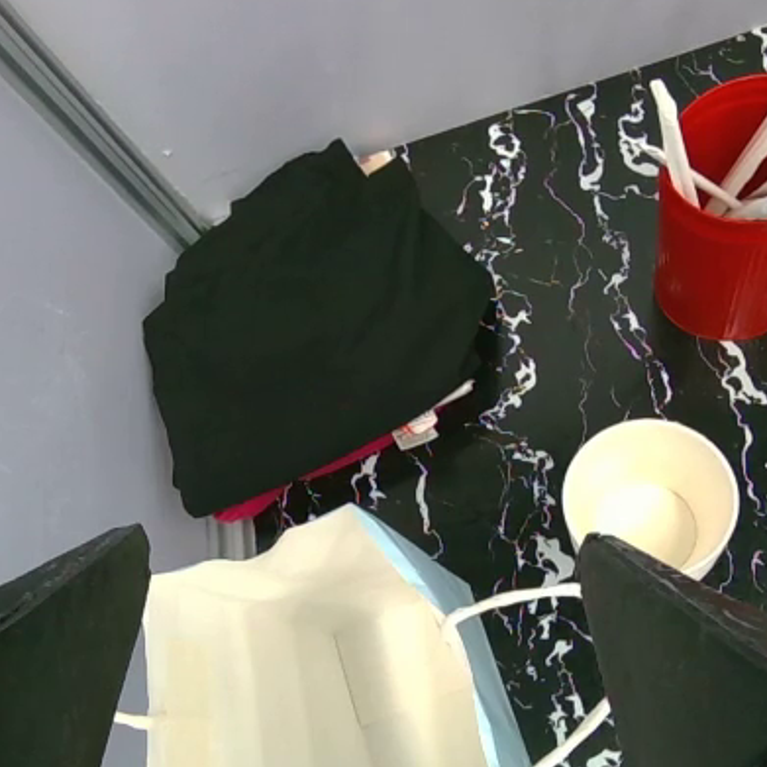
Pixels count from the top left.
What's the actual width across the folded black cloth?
Around 28.6 centimetres
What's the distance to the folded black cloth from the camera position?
Around 61.6 centimetres
